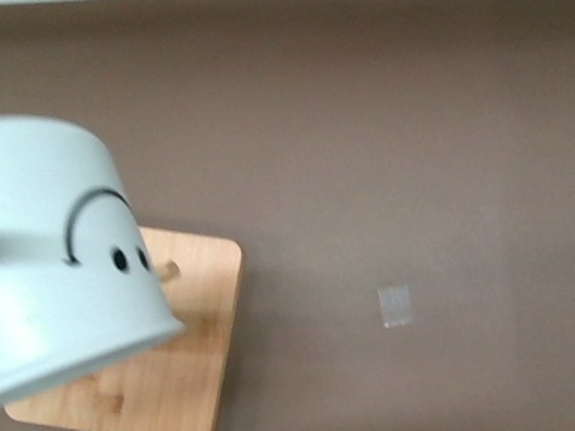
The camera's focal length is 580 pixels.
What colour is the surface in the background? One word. Brown
Camera distance of the point at <382, 358>? Approximately 442 millimeters.
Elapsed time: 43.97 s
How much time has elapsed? The elapsed time is 43.97 s.
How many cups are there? There is one cup.
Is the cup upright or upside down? The cup is upside down.
Along the viewing direction, how far away is the cup at <14, 273>? The cup at <14, 273> sits about 190 millimeters away.
